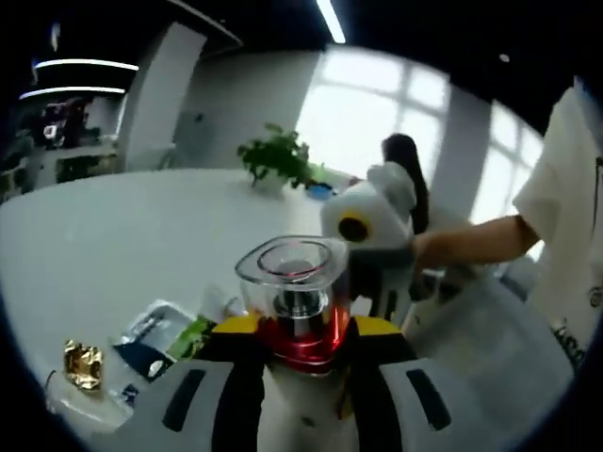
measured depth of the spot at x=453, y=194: 1959 mm
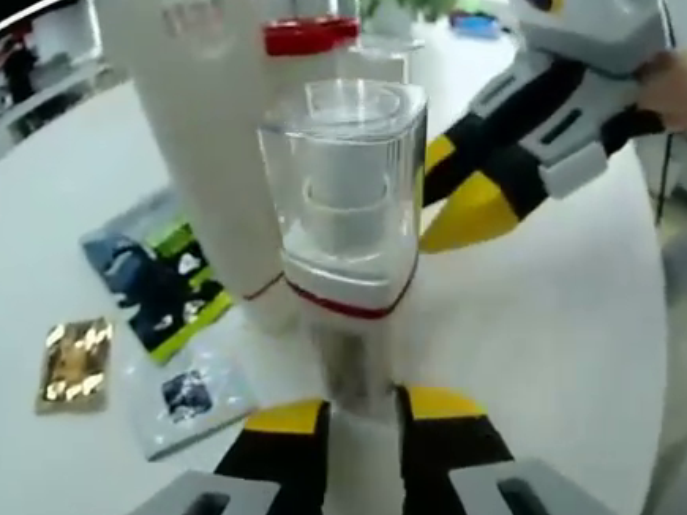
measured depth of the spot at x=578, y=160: 111 mm
